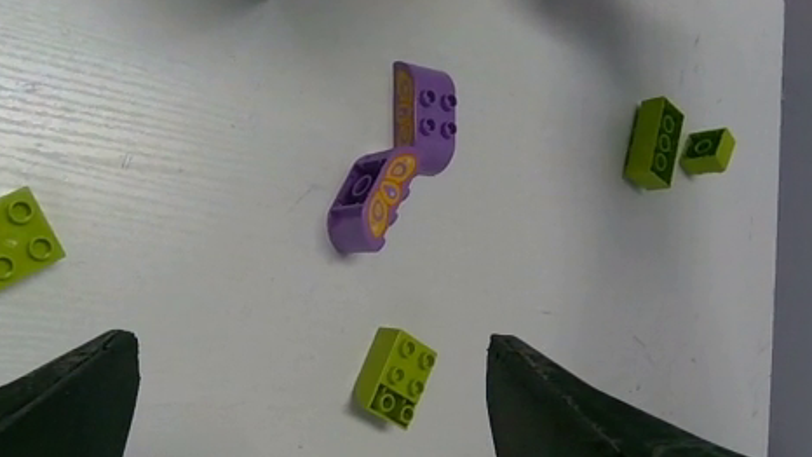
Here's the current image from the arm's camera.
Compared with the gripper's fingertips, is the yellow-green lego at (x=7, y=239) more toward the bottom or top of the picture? Top
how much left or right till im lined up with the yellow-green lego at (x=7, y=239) 12.1cm left
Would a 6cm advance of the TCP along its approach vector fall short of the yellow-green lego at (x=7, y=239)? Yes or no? Yes
